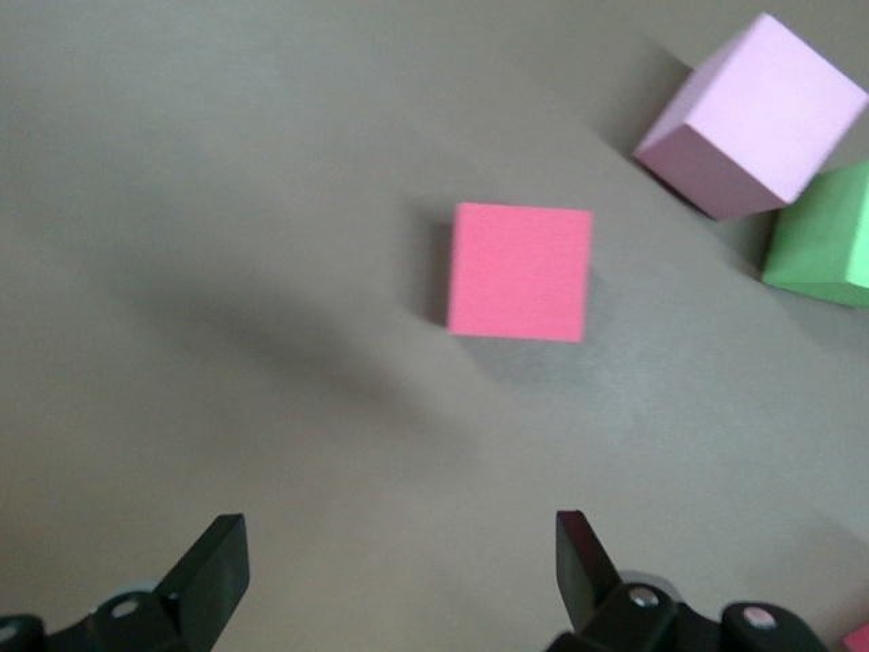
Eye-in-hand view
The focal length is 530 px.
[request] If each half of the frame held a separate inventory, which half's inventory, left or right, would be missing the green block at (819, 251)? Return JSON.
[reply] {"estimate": "left"}
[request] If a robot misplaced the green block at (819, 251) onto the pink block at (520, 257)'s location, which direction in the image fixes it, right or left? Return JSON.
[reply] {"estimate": "right"}
